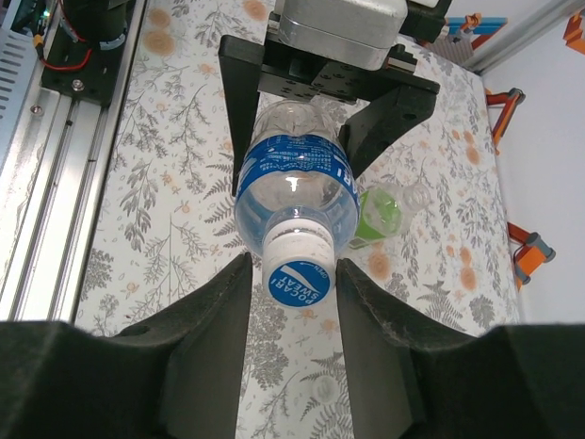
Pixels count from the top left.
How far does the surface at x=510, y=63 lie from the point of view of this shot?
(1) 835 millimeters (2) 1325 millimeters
(1) 835 millimeters
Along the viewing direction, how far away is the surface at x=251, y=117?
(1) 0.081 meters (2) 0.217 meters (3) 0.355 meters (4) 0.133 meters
(2) 0.217 meters
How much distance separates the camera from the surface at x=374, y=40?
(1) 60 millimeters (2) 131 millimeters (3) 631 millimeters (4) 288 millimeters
(2) 131 millimeters
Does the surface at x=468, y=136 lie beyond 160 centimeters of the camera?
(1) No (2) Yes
(1) No
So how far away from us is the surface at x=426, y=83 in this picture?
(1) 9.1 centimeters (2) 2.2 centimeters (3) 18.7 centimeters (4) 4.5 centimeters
(3) 18.7 centimeters
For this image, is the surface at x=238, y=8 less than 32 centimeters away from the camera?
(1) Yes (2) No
(2) No
